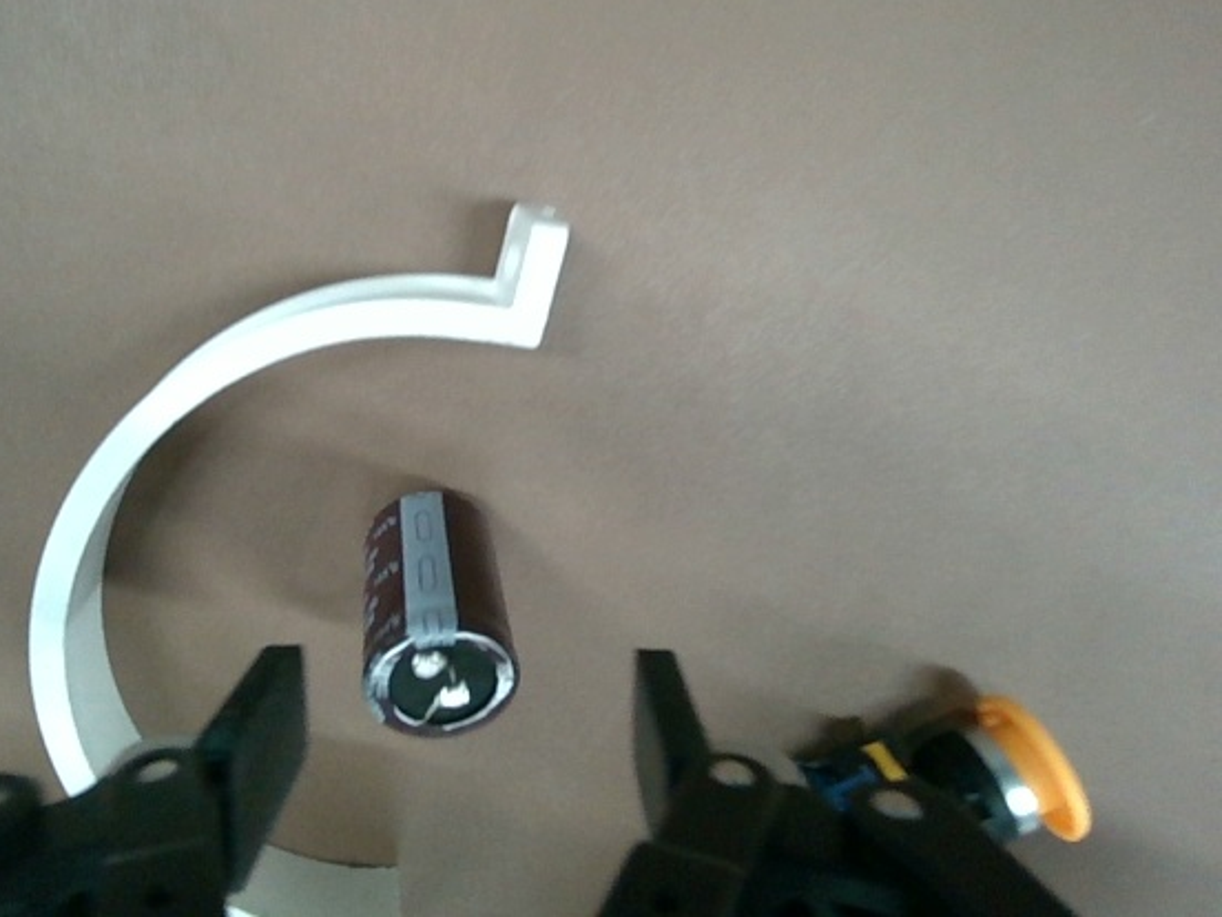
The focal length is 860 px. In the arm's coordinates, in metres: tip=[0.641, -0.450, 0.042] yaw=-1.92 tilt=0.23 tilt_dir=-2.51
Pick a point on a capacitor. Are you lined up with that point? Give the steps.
Capacitor: pixel (437, 610)
Going straight down, the gripper lands at: (466, 719)
Offset right in the image ~ -0.005 m
Offset up in the image ~ 0.026 m
Image right, in the arm's axes = (cos(yaw), sin(yaw)) = (cos(-1.92), sin(-1.92)) = (-0.342, -0.940)
Image up, in the arm's axes = (-sin(yaw), cos(yaw)) = (0.940, -0.342)
Move = offset right * image right + offset up * image up = -0.005 * (-0.342, -0.940) + 0.026 * (0.940, -0.342) = (0.026, -0.004) m
New position = tip + move = (0.641, -0.450) + (0.026, -0.004) = (0.667, -0.454) m
Length of the move = sqrt(0.026**2 + (-0.004)**2) = 0.026 m
Lined up (within 0.02 m)? 0.026 >= 0.02, so no
